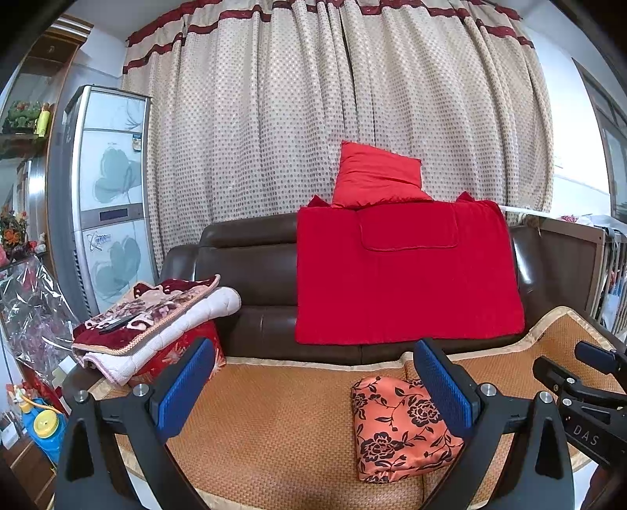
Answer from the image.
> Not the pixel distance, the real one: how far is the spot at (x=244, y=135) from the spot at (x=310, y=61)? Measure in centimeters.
around 51.1 centimeters
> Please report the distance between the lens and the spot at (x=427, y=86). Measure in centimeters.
around 87.8 centimeters
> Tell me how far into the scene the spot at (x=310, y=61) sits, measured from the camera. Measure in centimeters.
around 84.6 centimeters
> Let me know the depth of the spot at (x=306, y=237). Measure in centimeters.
around 87.3 centimeters
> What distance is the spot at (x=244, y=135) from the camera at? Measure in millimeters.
around 1008 millimeters
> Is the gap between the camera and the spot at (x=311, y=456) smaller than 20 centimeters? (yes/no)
no
